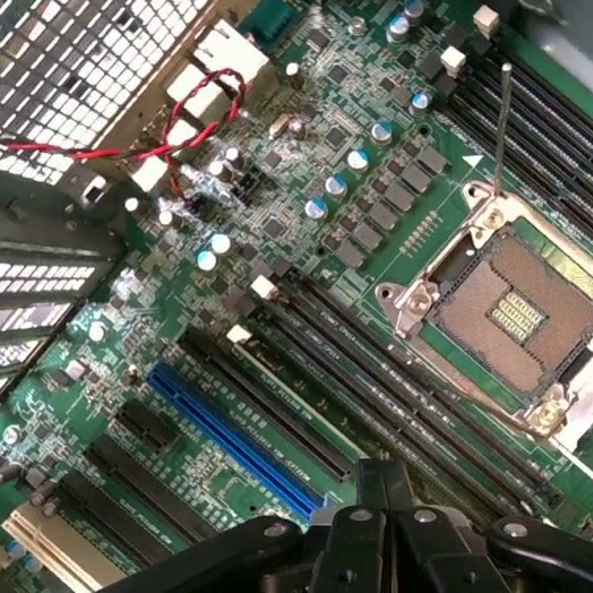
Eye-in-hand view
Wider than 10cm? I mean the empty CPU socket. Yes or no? No
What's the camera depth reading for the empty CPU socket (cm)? About 21.6cm
